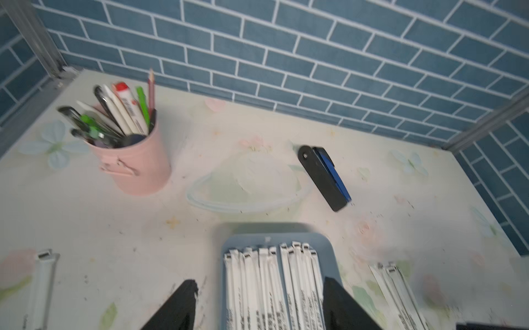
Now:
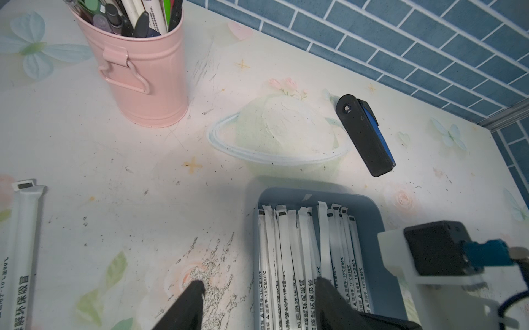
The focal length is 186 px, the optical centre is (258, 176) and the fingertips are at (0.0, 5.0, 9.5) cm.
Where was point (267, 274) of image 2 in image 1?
[232, 312]
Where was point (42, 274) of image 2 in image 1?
[51, 326]
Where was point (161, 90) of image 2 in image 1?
[144, 171]
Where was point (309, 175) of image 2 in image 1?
[274, 218]
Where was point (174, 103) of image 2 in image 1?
[156, 177]
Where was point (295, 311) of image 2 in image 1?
out of view
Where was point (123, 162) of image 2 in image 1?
[118, 226]
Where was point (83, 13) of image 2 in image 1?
[89, 139]
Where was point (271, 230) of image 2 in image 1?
[237, 272]
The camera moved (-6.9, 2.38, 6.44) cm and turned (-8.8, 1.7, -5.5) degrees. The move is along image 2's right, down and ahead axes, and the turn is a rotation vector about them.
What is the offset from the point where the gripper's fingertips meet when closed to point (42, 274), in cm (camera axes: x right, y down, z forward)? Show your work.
In image 1: (51, 326)
Lens distortion: small
Corrected for the turn = (51, 326) rotated by (8.8, -1.7, 5.5) degrees = (48, 269)
Parallax in x = 48 - 42 = 6 px, too small to triangulate
Depth ~ 17.2 cm
Right of the camera ~ -20.2 cm
Down from the camera ~ 8.5 cm
Offset = (right, down, depth) - fingertips = (-20.2, 8.5, 17.2) - (0.0, 5.0, 9.5) = (-20.2, 3.5, 7.7) cm
Between the fingers? no
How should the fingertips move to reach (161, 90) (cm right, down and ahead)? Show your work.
In image 1: (144, 171)
Lens distortion: small, but non-square pixels can throw off triangulation
Depth ~ 20.8 cm
Right of the camera ~ -10.9 cm
Down from the camera ~ -9.1 cm
Offset = (right, down, depth) - fingertips = (-10.9, -9.1, 20.8) - (0.0, 5.0, 9.5) = (-10.9, -14.1, 11.3) cm
Between the fingers? no
